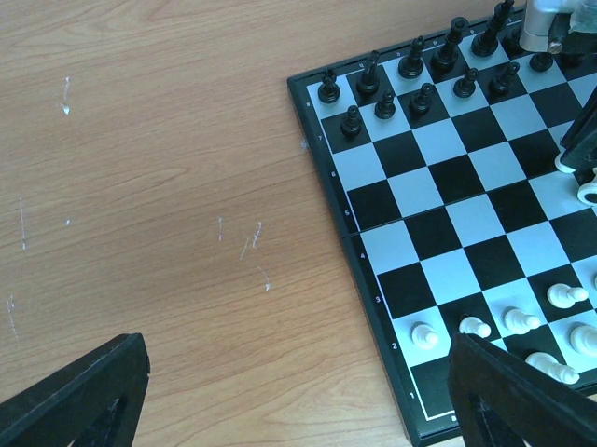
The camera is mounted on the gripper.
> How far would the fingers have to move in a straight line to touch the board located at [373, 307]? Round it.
16 cm.
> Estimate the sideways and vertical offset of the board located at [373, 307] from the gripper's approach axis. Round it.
Right: 5 cm; down: 8 cm.
